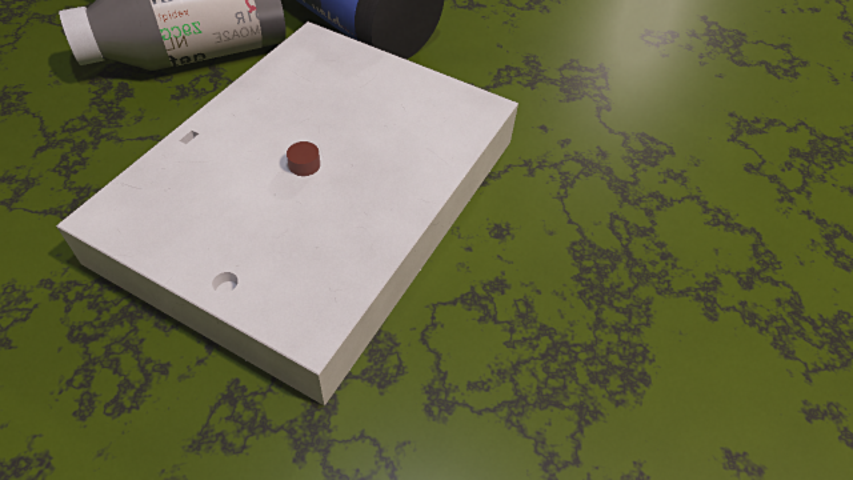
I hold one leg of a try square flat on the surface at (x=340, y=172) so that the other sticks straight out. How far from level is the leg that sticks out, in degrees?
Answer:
90
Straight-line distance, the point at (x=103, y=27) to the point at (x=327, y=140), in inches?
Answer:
5.9
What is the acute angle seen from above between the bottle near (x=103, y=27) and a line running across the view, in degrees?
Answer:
25
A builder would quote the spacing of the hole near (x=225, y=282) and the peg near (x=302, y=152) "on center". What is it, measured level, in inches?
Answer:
2.9
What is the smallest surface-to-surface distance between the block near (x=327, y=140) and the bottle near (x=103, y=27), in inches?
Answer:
0.5
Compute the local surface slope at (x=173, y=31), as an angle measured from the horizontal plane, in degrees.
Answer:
73
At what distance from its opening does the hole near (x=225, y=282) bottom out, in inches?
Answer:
0.3
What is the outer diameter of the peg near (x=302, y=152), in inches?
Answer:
0.6
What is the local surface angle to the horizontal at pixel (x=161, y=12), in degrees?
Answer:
50
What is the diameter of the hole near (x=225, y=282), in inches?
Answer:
0.4
